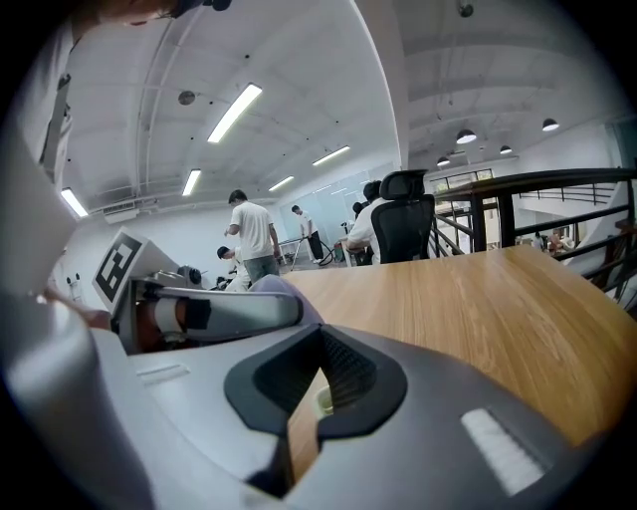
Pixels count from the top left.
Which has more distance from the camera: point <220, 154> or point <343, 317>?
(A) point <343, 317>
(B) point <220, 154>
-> B
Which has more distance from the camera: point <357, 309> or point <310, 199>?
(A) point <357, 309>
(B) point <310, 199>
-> B
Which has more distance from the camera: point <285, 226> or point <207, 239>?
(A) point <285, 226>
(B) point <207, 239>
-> A
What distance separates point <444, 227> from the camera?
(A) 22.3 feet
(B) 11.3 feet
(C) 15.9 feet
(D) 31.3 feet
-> C
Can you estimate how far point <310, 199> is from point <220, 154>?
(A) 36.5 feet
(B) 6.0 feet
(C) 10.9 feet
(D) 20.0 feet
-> C
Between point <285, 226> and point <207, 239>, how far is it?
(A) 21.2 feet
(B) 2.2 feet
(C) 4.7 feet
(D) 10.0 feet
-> D
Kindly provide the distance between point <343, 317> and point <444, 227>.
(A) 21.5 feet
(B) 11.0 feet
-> A
